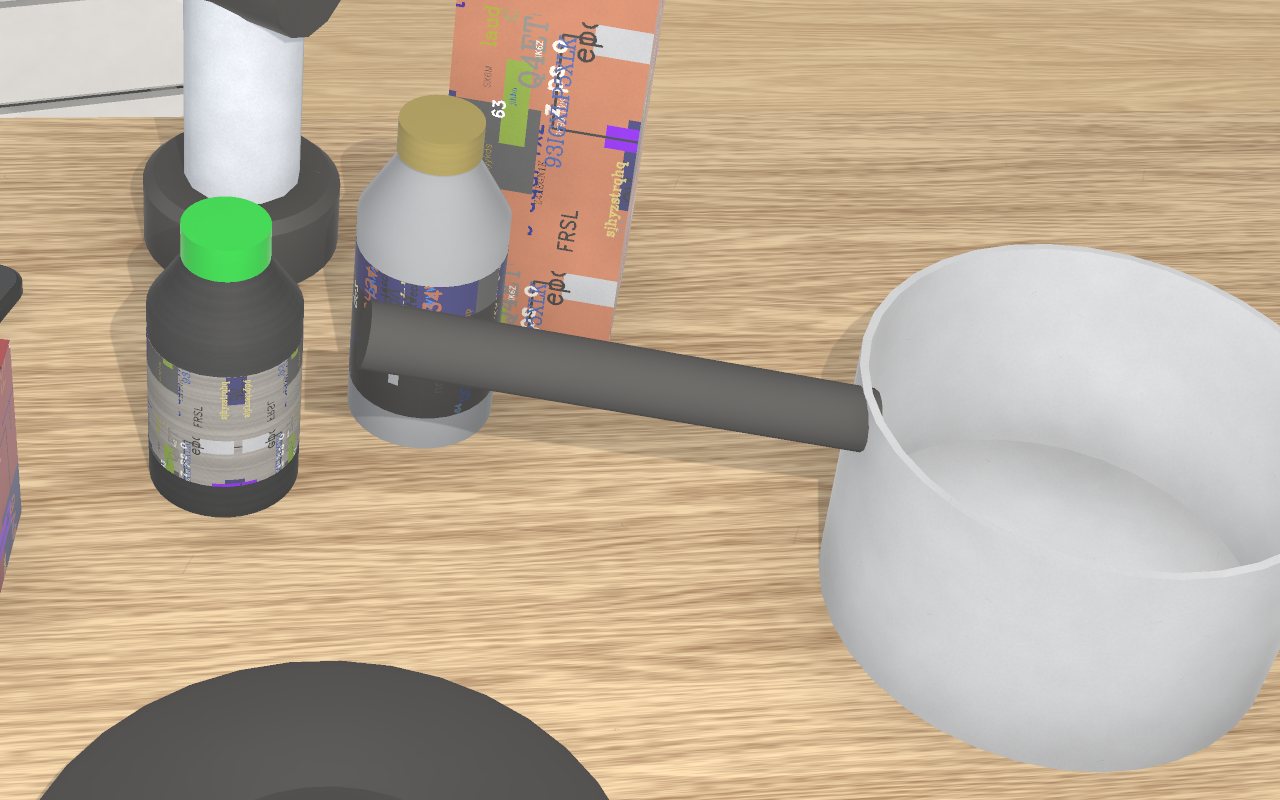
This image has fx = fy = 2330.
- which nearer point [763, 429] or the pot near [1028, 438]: Point [763, 429].
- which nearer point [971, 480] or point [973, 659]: Point [973, 659].
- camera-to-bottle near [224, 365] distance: 0.777 m.
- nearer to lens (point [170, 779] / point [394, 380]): Point [170, 779].
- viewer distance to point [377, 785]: 0.735 m.
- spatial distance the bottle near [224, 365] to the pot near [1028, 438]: 0.315 m.
